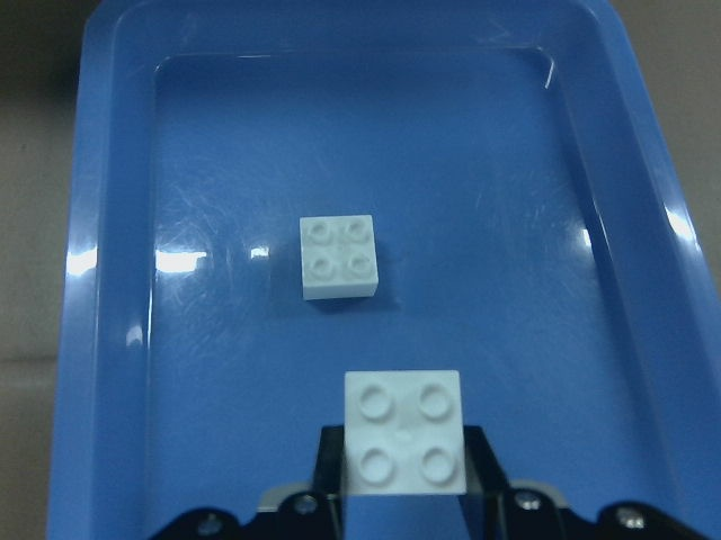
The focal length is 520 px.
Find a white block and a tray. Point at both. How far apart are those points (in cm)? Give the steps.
White block: at (403, 415), depth ≈ 14.3 cm
Tray: at (491, 132), depth ≈ 27.3 cm
Gap in the image plane ≈ 12.5 cm
Depth gap = 27.3 - 14.3 = 13.0 cm
Total distance = √(gap in the image plane² + depth gap²) = √(12.5² + 13.0²) = 18.0 cm
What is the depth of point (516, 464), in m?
0.218
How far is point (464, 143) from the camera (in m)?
0.269
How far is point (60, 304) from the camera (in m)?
0.225
